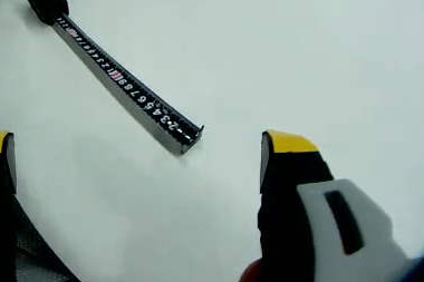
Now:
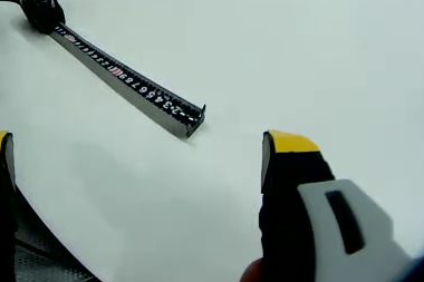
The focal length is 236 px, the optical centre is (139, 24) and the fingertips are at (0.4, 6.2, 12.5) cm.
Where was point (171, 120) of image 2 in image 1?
[167, 137]
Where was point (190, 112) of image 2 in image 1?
[187, 129]
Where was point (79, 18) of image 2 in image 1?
[81, 8]
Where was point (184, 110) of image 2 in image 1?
[182, 126]
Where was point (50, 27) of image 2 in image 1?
[52, 18]
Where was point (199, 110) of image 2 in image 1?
[197, 129]
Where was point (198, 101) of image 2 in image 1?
[196, 120]
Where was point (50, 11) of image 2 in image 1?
[54, 1]
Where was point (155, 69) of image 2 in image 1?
[157, 76]
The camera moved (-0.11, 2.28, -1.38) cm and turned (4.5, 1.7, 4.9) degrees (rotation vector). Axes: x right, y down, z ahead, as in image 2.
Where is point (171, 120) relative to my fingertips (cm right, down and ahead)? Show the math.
In image 1: (167, 137)
Lens distortion: large, but it mostly cancels out here
Corrected for the turn = (167, 137) rotated by (-4.5, -1.7, -4.9) degrees = (172, 158)
Disparity in y = 158 - 120 = 38 px
Pixels from centre = 158 - 24 = 134 px
Depth = (focal length × move down - pixels from centre × move ahead) / disparity = (236 × 2.28 - 134 × (-1.38)) / 38 = (538.08 - (-184.92)) / 38 = 723 / 38 = 19.0 cm
Right of the camera ≈ 2.8 cm
Down from the camera ≈ 8.3 cm
Offset = (right, down, depth) - fingertips = (2.8, 8.3, 19.0) - (0.4, 6.2, 12.5) = (2.4, 2.1, 6.5) cm
Is that point where the fingertips would close? no
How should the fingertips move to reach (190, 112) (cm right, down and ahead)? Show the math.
In image 1: (187, 129)
Lens distortion: too large to triangulate
Depth ≈ 18.5 cm
Right of the camera ≈ 4.3 cm
Down from the camera ≈ 7.3 cm
Offset = (right, down, depth) - fingertips = (4.3, 7.3, 18.5) - (0.4, 6.2, 12.5) = (3.9, 1.1, 6.0) cm
Is that point where the fingertips would close? no
